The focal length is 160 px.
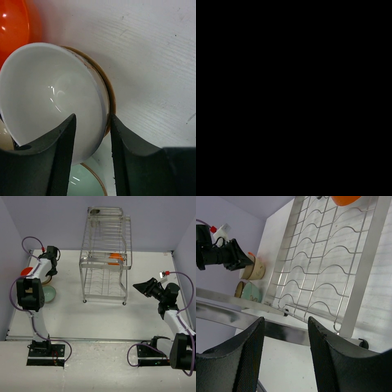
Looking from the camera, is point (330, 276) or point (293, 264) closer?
point (330, 276)

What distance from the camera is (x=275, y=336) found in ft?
0.64

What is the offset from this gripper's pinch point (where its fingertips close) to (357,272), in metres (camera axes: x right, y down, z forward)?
(0.098, -0.052, 0.085)

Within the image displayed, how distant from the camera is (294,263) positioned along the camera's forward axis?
0.53 m

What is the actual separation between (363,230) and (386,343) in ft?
0.72

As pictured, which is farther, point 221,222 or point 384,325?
point 221,222

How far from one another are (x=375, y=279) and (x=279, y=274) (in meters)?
0.27

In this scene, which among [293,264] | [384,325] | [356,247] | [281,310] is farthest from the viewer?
[293,264]

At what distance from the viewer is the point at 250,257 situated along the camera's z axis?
2.187 feet

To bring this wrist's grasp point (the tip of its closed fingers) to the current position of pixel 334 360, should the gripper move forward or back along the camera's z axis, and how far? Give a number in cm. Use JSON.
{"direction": "back", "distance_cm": 8.5}

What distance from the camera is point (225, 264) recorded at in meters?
0.57

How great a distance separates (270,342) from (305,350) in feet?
0.59

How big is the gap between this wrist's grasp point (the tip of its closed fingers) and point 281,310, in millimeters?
325

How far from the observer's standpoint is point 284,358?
44.0cm

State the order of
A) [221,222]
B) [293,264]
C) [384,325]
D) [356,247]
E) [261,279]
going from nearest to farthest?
1. [384,325]
2. [356,247]
3. [293,264]
4. [261,279]
5. [221,222]

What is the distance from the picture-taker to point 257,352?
10.4 cm

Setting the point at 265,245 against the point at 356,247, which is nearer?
the point at 356,247

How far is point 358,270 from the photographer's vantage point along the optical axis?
23.4cm

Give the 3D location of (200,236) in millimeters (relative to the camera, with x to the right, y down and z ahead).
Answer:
(-281, -174, 472)

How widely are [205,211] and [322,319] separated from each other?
2.567ft

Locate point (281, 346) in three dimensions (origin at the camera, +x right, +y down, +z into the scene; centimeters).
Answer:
(-3.8, 15.3, 46.6)

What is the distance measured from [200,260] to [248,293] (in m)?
0.22

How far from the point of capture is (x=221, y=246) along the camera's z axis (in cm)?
54.3

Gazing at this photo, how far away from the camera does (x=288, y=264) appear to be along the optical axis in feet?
1.78

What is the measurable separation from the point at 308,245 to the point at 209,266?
0.55m

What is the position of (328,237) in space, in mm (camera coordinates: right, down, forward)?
(88, -144, 417)

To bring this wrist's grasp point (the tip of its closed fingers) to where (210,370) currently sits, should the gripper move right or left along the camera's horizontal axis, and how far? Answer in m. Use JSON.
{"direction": "left", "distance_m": 0.019}
